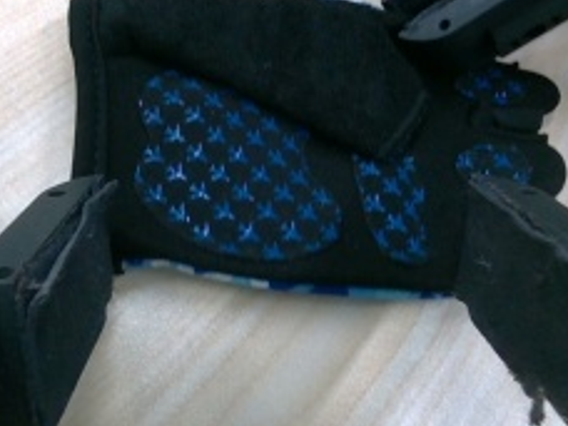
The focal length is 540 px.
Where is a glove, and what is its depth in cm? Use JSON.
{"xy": [292, 150], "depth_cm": 12.4}
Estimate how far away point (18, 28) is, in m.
0.137
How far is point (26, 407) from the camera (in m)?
0.064
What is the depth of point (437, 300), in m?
0.120
